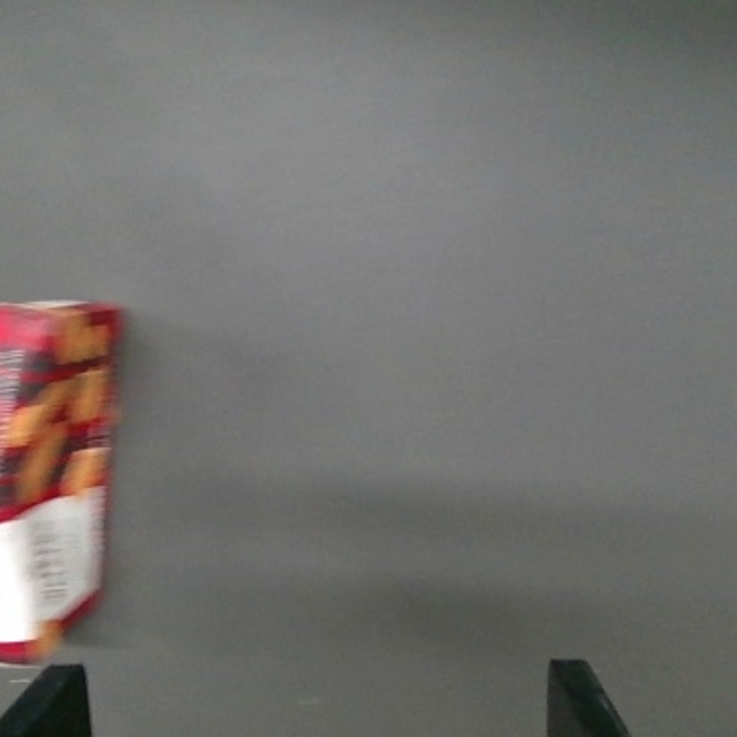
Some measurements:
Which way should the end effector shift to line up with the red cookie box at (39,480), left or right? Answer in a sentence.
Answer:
In this image, the red cookie box at (39,480) sits on the gripper's left.
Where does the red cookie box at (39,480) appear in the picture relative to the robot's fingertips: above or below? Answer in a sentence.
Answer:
The red cookie box at (39,480) appears above the robot's fingertips in the picture.
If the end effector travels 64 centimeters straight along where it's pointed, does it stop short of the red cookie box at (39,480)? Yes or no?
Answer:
No.
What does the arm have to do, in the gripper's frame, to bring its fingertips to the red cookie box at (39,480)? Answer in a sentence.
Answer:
The hand-frame displacement from the fingertips to the red cookie box at (39,480) is 18.0 centimeters to the left, 3.4 centimeters down and 29.5 centimeters forward.
